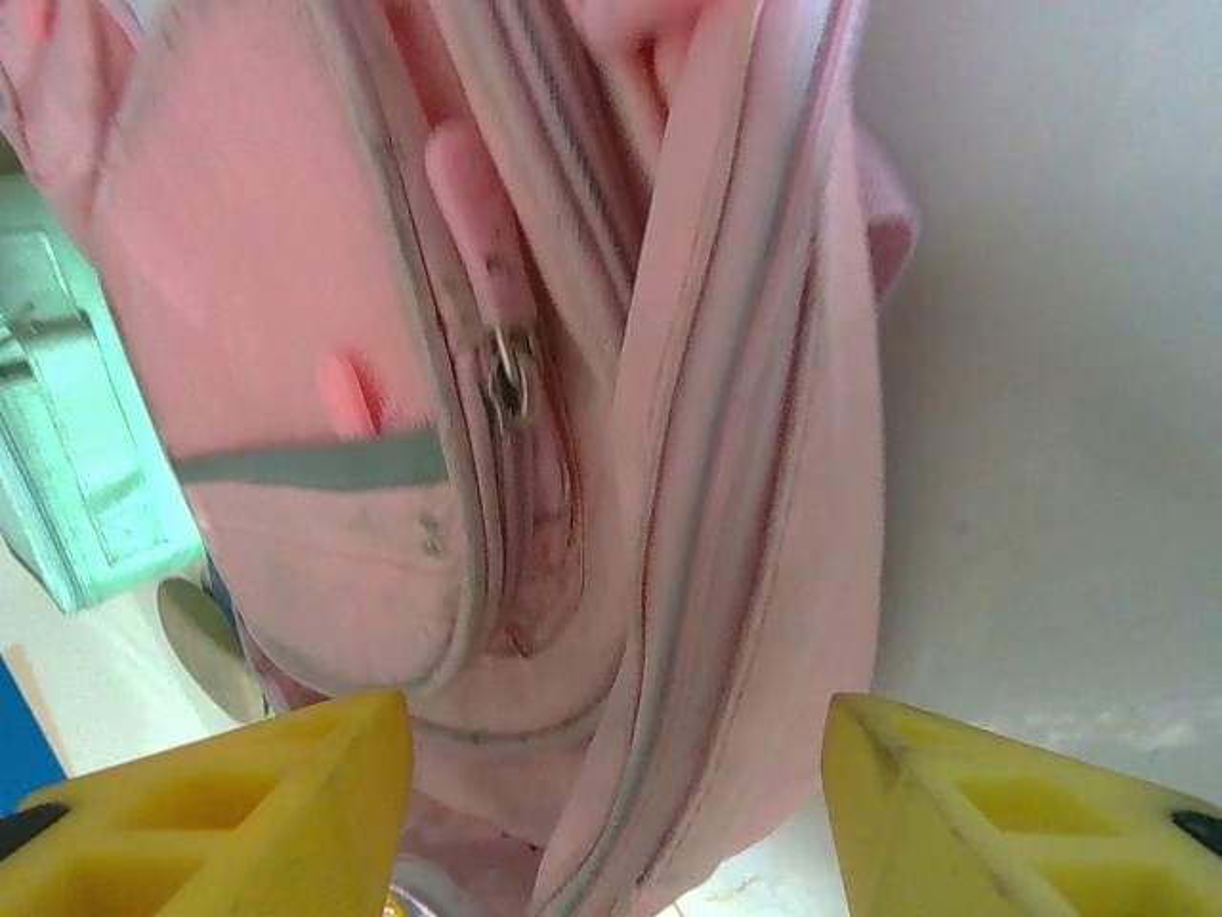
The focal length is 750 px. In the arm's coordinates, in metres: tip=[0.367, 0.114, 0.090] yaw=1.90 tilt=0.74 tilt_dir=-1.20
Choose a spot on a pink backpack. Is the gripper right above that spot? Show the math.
Pink backpack: pixel (493, 287)
Going straight down, the gripper lands at: (681, 673)
Gap right in the picture ≈ -0.045 m
Gap up in the picture ≈ 0.043 m
Picture right, in the arm's axes = (cos(yaw), sin(yaw)) = (cos(1.90), sin(1.90)) = (-0.323, 0.946)
Picture up, in the arm's axes = (-sin(yaw), cos(yaw)) = (-0.946, -0.323)
Move = gap right · picture right + gap up · picture up = -0.045 · (-0.323, 0.946) + 0.043 · (-0.946, -0.323) = (-0.026, -0.056) m
Target = tip + move = (0.367, 0.114) + (-0.026, -0.056) = (0.341, 0.058) m
Distance to move = √((-0.026)² + (-0.056)²) = 0.062 m
Lined up (within 0.02 m)? 0.062 ≥ 0.02, so no
